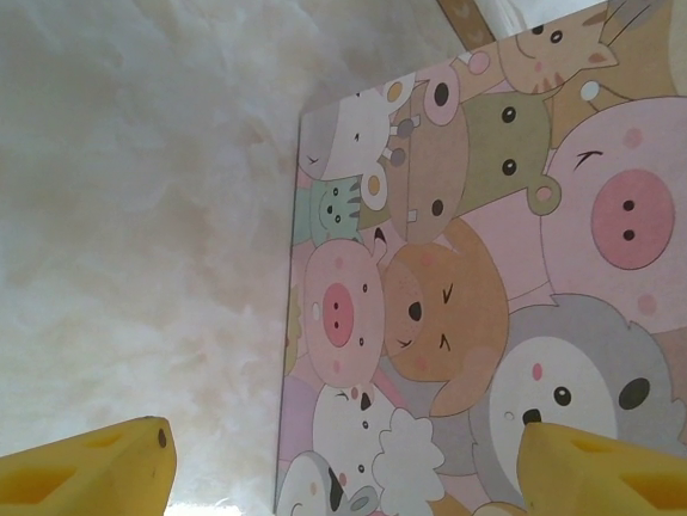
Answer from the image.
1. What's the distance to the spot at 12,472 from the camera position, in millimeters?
Depth: 69 millimeters.
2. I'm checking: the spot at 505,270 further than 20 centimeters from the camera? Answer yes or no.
no
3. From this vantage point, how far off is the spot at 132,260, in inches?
It's about 7.6 inches away.
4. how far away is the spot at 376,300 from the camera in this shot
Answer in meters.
Estimated at 0.195 meters.
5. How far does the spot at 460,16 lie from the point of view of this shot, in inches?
It's about 12.8 inches away.
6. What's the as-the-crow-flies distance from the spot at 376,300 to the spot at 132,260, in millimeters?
That's roughly 102 millimeters.
